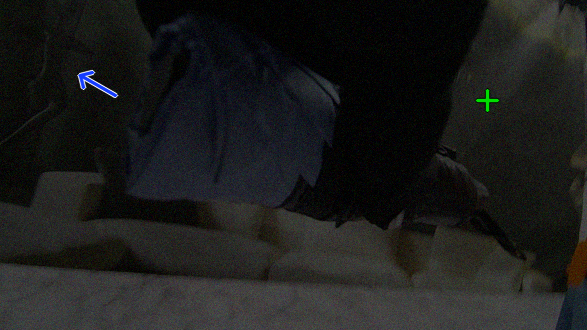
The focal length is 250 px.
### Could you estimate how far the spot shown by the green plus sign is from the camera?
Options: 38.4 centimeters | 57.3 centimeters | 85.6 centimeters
85.6 centimeters

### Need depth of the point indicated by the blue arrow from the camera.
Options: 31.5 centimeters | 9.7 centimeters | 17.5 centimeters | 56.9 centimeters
56.9 centimeters

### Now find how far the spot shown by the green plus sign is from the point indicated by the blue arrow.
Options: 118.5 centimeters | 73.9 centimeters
118.5 centimeters

